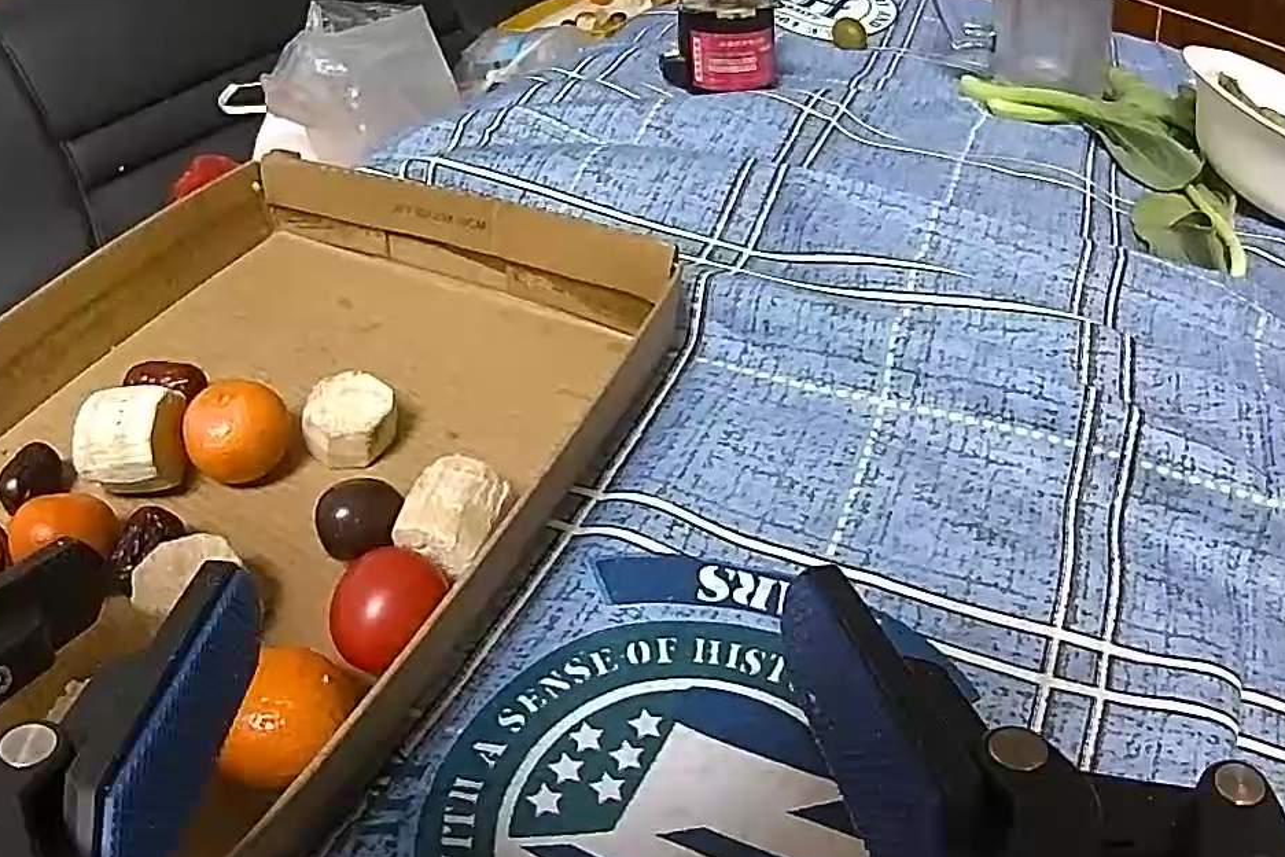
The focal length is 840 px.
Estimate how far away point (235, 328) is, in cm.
32.2
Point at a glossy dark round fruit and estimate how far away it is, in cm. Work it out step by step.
Position in the image: (359, 512)
Edge pixels: (317, 533), (401, 495)
Span in the image = sqrt((401 - 317)**2 + (533 - 495)**2) = 92 px
Real span ~ 2.5 cm
Depth = focal length * real span / span in the image = 840 * 2.5 / 92 = 22.8 cm
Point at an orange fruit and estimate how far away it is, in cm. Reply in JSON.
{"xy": [297, 698], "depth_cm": 16.8}
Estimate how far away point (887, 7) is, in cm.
56.4
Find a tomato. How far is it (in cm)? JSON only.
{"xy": [389, 592], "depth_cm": 19.4}
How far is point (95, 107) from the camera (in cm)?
95.0
